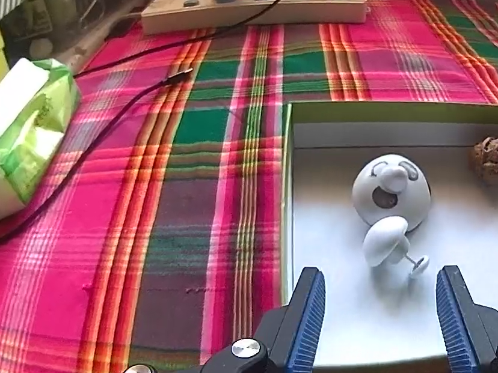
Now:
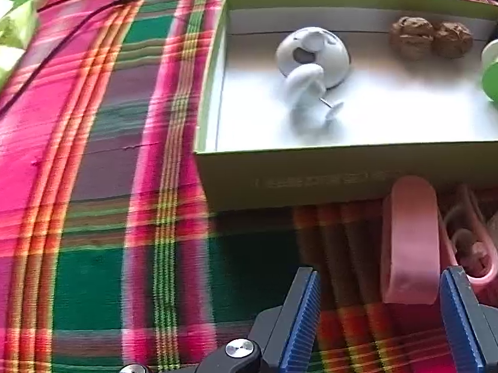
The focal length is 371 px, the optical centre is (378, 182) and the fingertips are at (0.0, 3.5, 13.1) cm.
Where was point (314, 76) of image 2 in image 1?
[401, 236]
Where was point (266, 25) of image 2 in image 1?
[334, 139]
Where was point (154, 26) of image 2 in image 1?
[207, 122]
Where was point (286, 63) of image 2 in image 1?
[365, 205]
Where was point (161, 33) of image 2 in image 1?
[216, 134]
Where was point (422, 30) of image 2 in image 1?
out of view
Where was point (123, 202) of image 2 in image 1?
[192, 358]
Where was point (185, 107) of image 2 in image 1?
[251, 246]
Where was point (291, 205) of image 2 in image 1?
out of view
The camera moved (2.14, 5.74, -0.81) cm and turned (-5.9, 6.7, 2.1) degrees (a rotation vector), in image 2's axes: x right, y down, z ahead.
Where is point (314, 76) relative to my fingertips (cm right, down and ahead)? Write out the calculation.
Match in image 1: (401, 236)
Lens distortion: small
Without the rotation = (401, 236) rotated by (5.9, -6.7, -2.1) degrees = (359, 197)
Parallax in y = 197 - 76 = 121 px
Pixels from centre = 197 - 182 = 15 px
Depth = (focal length * move down - pixels from centre * move ahead) / parallax = (371 * 5.74 - 15 * (-0.81)) / 121 = (2129.54 - (-12.15)) / 121 = 2141.69 / 121 = 17.7 cm
Right of the camera ≈ -3.2 cm
Down from the camera ≈ -5.3 cm
From the fingertips = (right, down, depth) - fingertips = (-3.2, -5.3, 17.7) - (0.0, 3.5, 13.1) = (-3.2, -8.8, 4.6) cm
Between the fingers? no
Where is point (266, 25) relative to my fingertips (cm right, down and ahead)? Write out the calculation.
Match in image 1: (334, 139)
Lens distortion: too large to triangulate
Estimated depth ≈ 22.2 cm
Right of the camera ≈ -7.4 cm
Down from the camera ≈ -10.4 cm
From the fingertips = (right, down, depth) - fingertips = (-7.4, -10.4, 22.2) - (0.0, 3.5, 13.1) = (-7.4, -13.9, 9.1) cm
Between the fingers? no
